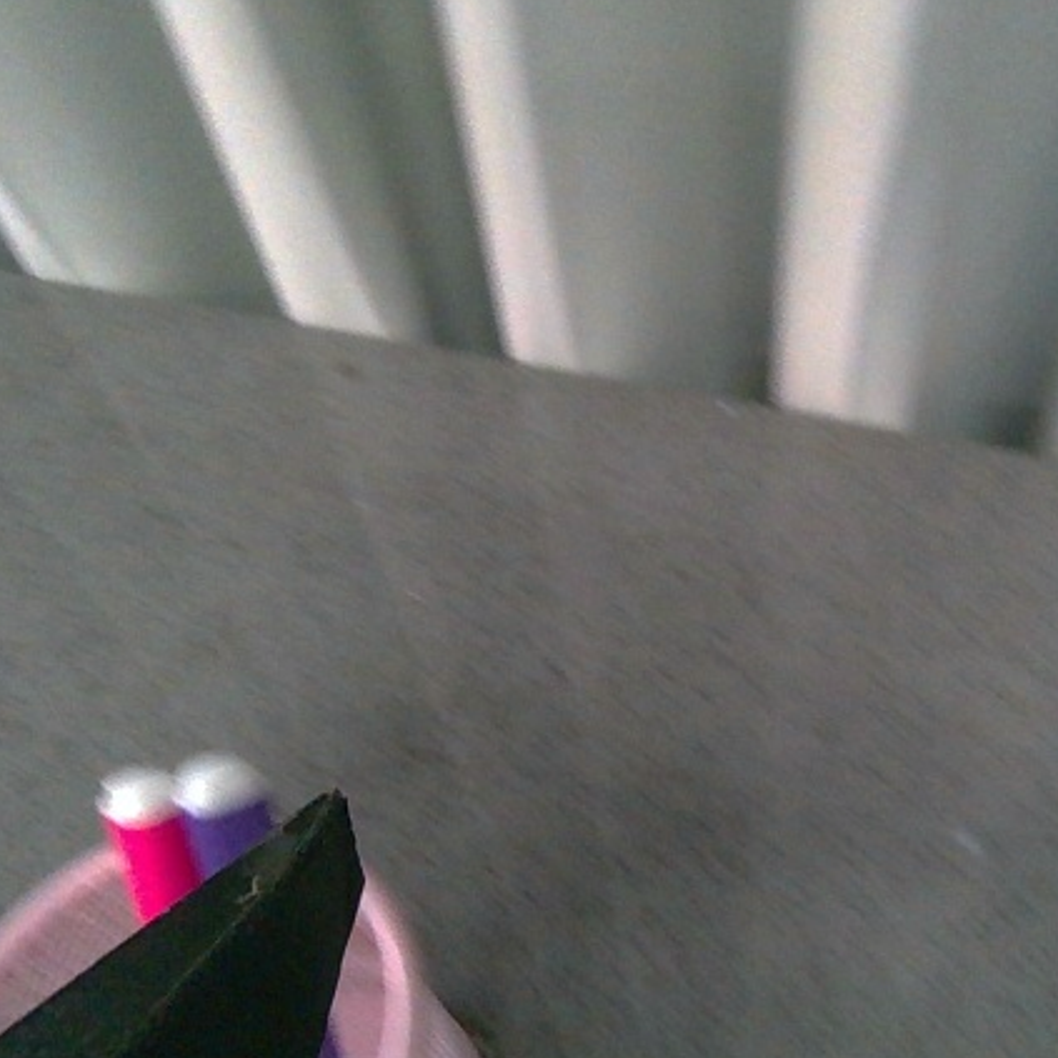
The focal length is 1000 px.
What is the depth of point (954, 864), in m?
0.30
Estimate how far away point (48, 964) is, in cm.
19.7
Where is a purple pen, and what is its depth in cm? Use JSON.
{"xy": [223, 801], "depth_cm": 18.5}
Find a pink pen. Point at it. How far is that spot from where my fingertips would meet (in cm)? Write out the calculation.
Where the fingertips would meet: pixel (744, 826), depth ≈ 10.0 cm
Pink pen: pixel (141, 814), depth ≈ 18.4 cm
Forward = object depth - fingertip depth = 18.4 - 10.0 = 8.4 cm
Right of the fingertips ≈ -10.6 cm
Down from the fingertips ≈ 1.7 cm
Distance = sqrt(forward^2 + right^2 + down^2) = sqrt(8.4^2 + (-10.6)^2 + 1.7^2) = 13.6 cm
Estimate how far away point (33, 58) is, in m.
0.42
